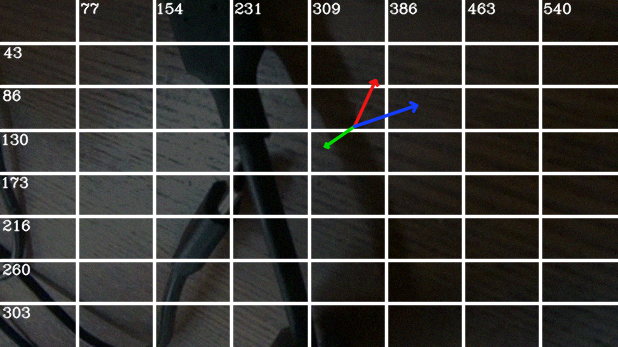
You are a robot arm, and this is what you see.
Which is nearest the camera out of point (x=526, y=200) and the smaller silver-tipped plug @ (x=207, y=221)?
Point (x=526, y=200), by the look of it.

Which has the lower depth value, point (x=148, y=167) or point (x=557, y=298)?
The closer one is point (x=557, y=298).

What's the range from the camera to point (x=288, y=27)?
It's 70 mm away.

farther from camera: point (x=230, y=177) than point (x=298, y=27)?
yes

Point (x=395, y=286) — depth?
I'd say 80 mm.

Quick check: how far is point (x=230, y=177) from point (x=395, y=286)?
Best guess: 36 mm.

